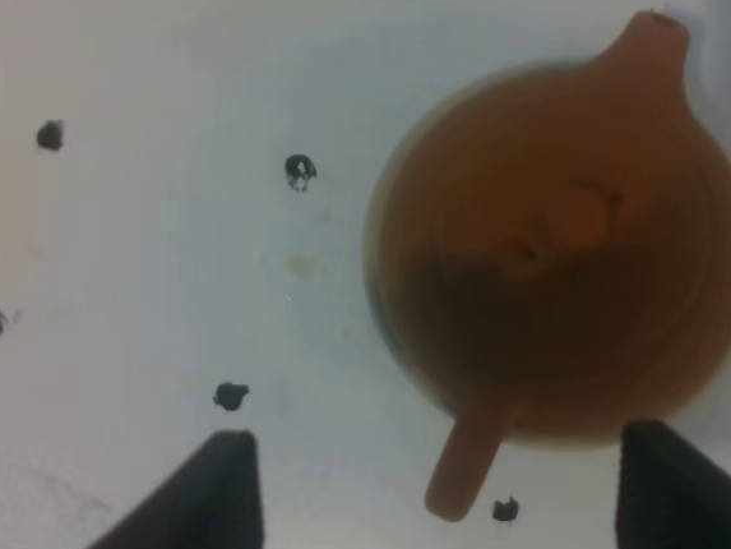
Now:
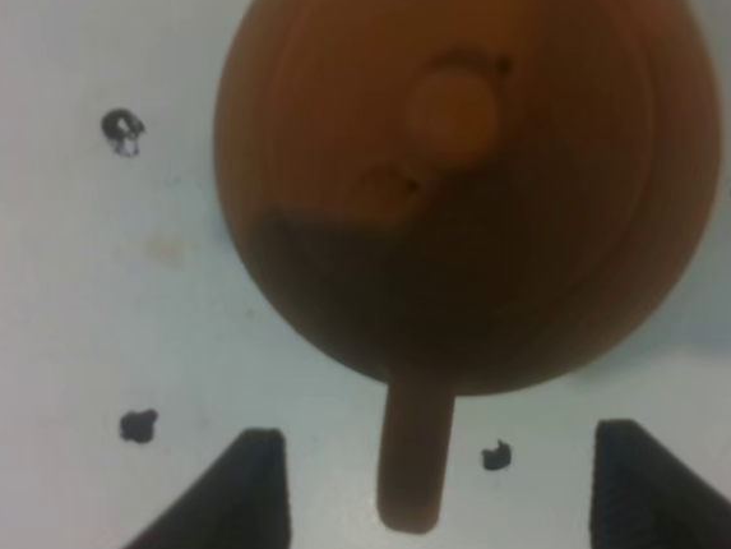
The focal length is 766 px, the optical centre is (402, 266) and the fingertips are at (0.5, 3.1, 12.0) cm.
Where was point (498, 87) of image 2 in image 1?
[610, 209]
